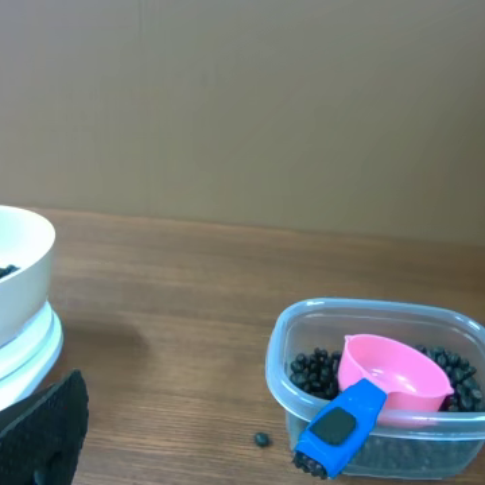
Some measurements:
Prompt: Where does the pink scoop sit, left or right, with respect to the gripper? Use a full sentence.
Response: The lateral correction needed for the pink scoop is to the right.

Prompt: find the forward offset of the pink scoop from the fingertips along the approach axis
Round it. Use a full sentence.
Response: The approach-axis offset between the TCP and the pink scoop is 7 inches.

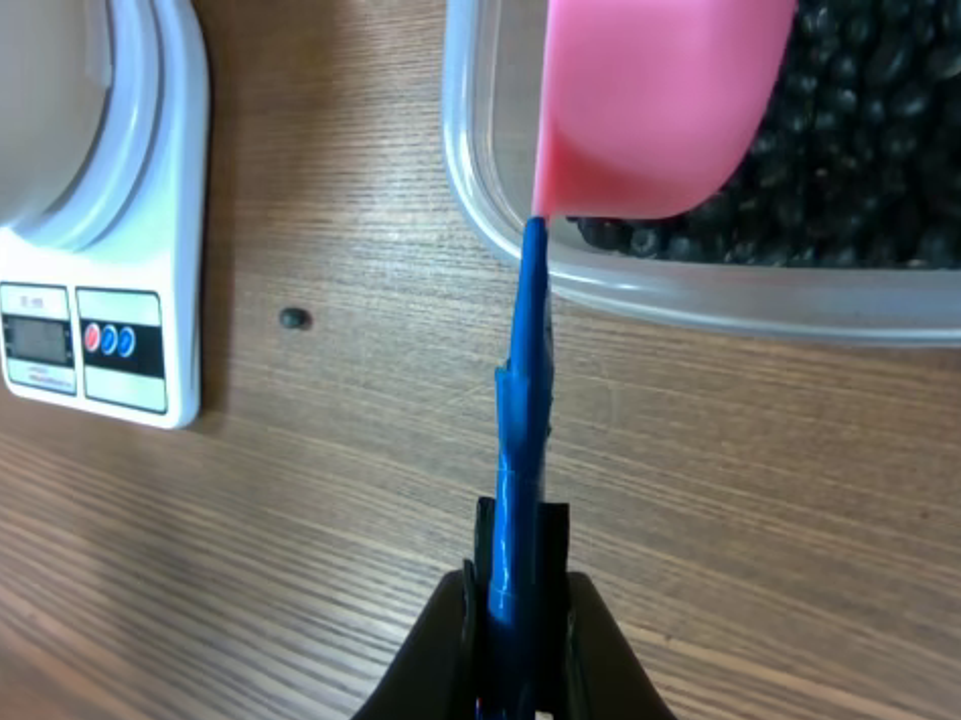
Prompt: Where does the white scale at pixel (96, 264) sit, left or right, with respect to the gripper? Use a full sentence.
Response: The lateral correction needed for the white scale is to the left.

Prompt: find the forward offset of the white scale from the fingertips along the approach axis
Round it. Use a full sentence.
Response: The approach-axis offset between the TCP and the white scale is 9 inches.

